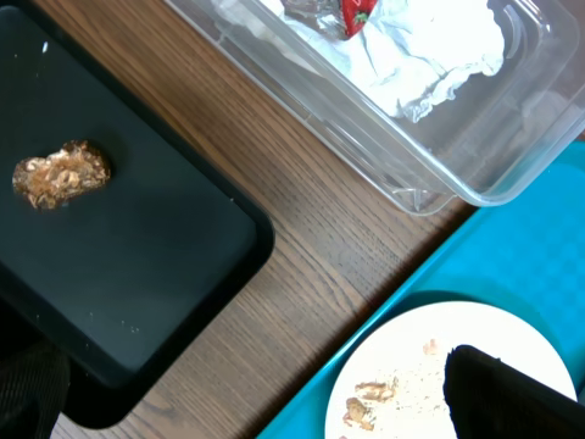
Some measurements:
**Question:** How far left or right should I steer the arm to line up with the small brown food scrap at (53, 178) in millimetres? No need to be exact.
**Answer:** left by 138

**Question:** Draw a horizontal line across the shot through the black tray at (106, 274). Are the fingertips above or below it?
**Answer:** below

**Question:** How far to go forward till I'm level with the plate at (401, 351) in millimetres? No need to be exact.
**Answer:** 152

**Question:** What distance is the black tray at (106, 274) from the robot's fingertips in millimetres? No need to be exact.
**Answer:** 228

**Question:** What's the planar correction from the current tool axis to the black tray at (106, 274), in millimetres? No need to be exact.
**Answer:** left by 112; down by 93

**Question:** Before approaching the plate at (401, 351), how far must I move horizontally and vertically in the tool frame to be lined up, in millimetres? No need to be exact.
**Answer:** right by 108; down by 146

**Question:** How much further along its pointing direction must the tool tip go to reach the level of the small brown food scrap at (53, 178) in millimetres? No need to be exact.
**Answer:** 180

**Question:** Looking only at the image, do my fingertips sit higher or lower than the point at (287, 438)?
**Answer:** higher

